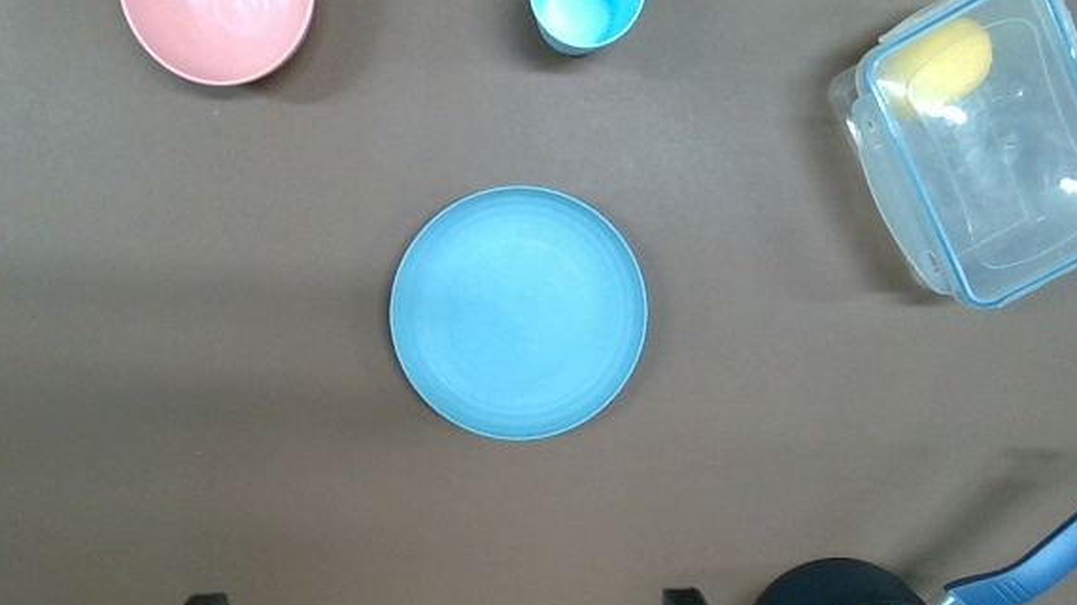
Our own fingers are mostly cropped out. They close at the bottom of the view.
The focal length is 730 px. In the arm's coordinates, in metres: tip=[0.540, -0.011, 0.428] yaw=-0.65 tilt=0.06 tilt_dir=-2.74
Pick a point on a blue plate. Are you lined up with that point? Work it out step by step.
Blue plate: pixel (520, 307)
Where the gripper would land: (494, 319)
Error right in the image ≈ 0.021 m
Error up in the image ≈ 0.009 m
Image right, in the arm's axes = (cos(yaw), sin(yaw)) = (cos(-0.65), sin(-0.65)) = (0.796, -0.605)
Image up, in the arm's axes = (-sin(yaw), cos(yaw)) = (0.605, 0.796)
Move = error right × image right + error up × image up = 0.021 × (0.796, -0.605) + 0.009 × (0.605, 0.796) = (0.022, -0.006) m
Target = tip + move = (0.540, -0.011) + (0.022, -0.006) = (0.562, -0.017) m
Distance to move = √(0.022² + (-0.006)²) = 0.023 m
Lined up (within 0.02 m)? 0.023 ≥ 0.02, so no
